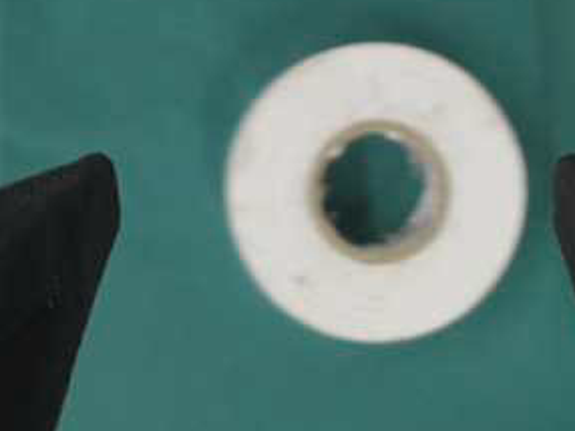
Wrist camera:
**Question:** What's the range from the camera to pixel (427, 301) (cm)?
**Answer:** roughly 32.9 centimetres

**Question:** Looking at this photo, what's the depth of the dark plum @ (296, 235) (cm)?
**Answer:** dark plum not found

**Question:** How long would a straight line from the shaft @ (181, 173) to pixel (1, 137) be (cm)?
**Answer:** not in frame

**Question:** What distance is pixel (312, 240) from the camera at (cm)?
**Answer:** roughly 32.5 centimetres

